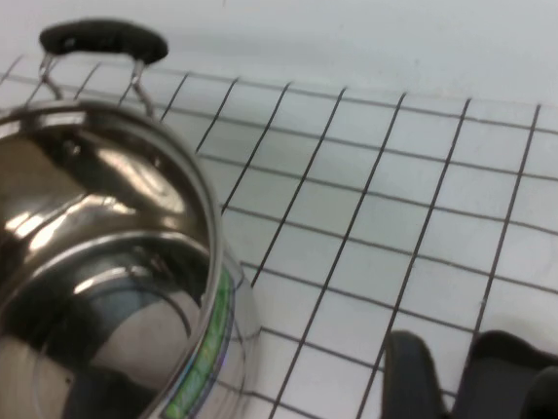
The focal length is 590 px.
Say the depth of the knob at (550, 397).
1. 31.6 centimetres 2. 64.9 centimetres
1. 31.6 centimetres
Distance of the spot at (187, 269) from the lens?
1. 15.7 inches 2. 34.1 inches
1. 15.7 inches
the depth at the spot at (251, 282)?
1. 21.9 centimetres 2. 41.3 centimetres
2. 41.3 centimetres
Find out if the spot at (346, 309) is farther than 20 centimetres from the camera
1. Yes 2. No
1. Yes
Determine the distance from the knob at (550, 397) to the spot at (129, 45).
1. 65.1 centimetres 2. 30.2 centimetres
2. 30.2 centimetres
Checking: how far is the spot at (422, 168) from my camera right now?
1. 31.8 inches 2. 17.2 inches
2. 17.2 inches
